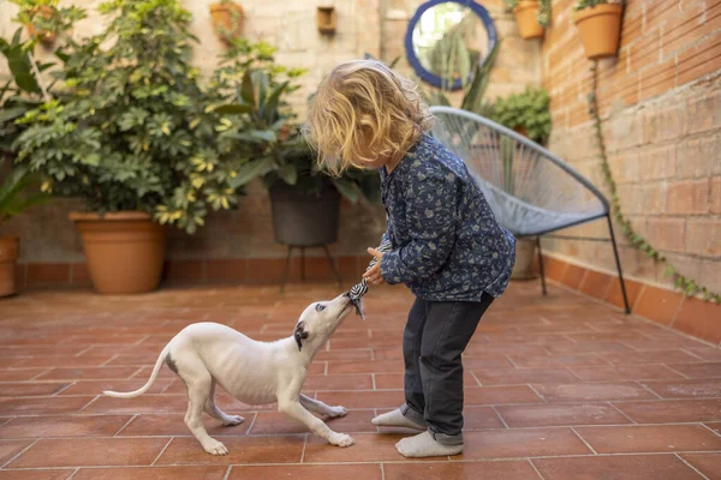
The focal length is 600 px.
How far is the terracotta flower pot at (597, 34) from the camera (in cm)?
323.4
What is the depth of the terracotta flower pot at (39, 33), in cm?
405.9
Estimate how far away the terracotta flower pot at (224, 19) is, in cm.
430.1
